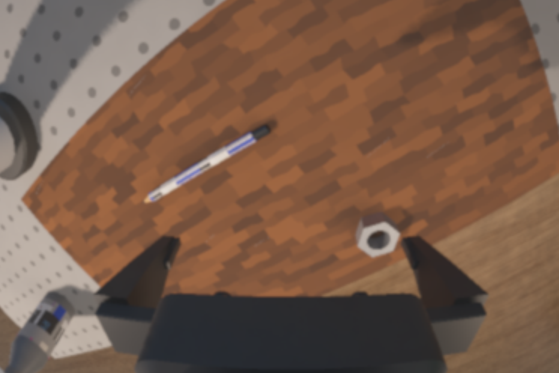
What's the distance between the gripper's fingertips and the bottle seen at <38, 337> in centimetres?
about 38.2 cm
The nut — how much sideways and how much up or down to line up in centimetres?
right by 7.5 cm, then down by 9.3 cm
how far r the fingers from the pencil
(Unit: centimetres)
about 14.4 cm
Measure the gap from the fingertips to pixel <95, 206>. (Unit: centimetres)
about 24.8 cm
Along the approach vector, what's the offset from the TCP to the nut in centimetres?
about 12.4 cm
